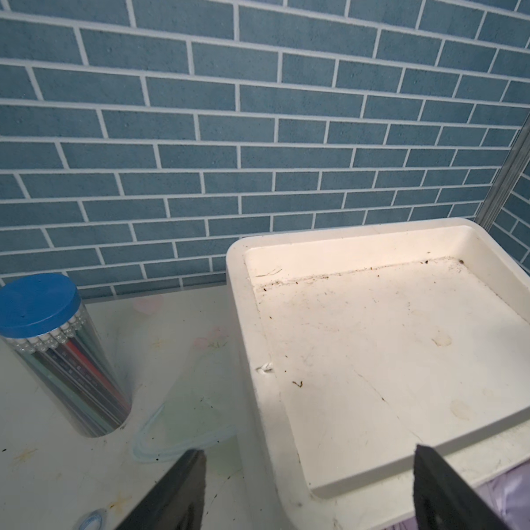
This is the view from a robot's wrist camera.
### Before I go further, how long is the blue-lidded pencil canister near 35,312? Tell me briefly.
I make the blue-lidded pencil canister near 35,312 about 207 millimetres.

### Estimate the camera's range to the blue-lidded pencil canister near 35,312. Tell me briefly.
Looks like 264 millimetres.

